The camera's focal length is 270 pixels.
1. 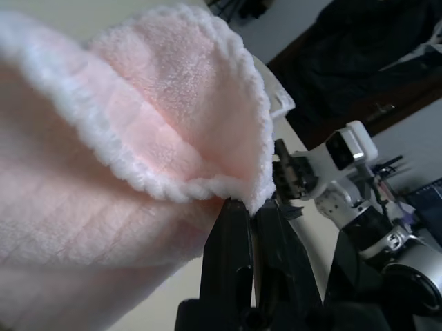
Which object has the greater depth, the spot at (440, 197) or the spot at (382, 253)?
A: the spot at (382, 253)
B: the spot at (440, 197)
B: the spot at (440, 197)
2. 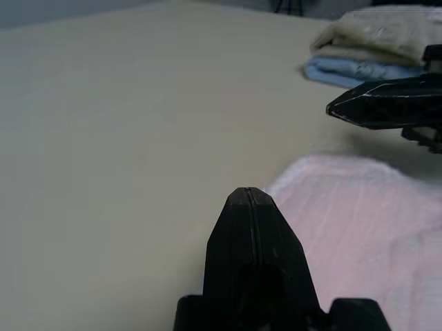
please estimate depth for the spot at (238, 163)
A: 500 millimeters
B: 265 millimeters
B: 265 millimeters
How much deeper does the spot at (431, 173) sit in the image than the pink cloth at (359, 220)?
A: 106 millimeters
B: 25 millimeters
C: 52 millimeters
C: 52 millimeters
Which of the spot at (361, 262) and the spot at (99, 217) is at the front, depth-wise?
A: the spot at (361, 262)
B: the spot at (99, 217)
A: the spot at (361, 262)
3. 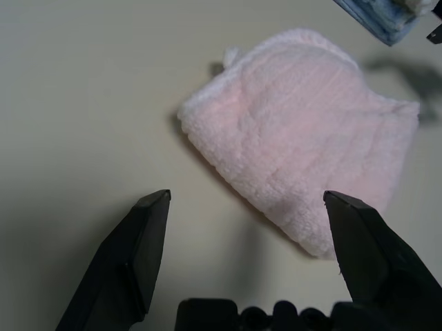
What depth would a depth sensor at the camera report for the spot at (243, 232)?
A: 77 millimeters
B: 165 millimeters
B: 165 millimeters
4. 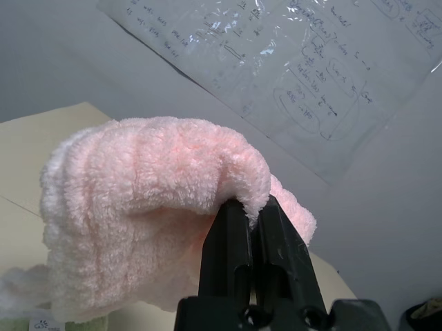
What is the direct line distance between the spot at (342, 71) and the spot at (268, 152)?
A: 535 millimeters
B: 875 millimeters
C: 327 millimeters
A: 535 millimeters
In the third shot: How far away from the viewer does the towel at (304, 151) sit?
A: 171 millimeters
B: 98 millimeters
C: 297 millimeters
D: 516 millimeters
A: 171 millimeters
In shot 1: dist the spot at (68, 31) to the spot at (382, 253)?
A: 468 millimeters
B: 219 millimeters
A: 468 millimeters
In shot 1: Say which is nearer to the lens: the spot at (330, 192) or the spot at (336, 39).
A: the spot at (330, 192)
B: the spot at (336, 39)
A: the spot at (330, 192)
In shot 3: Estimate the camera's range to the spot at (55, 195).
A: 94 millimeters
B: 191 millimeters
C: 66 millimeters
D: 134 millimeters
D: 134 millimeters
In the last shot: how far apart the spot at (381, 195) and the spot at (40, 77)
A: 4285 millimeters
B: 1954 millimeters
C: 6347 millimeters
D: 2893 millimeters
B: 1954 millimeters
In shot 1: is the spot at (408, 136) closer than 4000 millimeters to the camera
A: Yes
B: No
A: Yes
